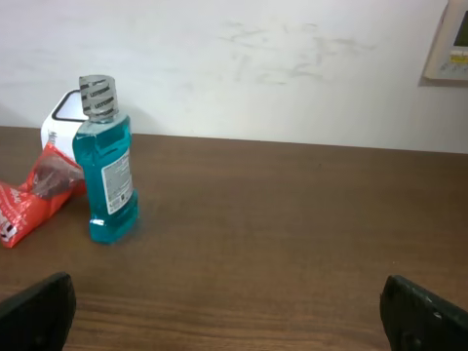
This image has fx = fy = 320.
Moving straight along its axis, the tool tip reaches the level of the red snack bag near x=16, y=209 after 221 millimetres.
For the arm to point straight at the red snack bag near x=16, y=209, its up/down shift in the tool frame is 105 millimetres down.
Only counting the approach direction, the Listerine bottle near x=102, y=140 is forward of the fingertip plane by 212 millimetres.
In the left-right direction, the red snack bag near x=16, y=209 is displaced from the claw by 230 millimetres to the left.
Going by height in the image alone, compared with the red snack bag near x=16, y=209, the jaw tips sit lower.
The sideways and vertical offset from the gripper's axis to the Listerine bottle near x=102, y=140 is 118 millimetres to the left and 24 millimetres down.
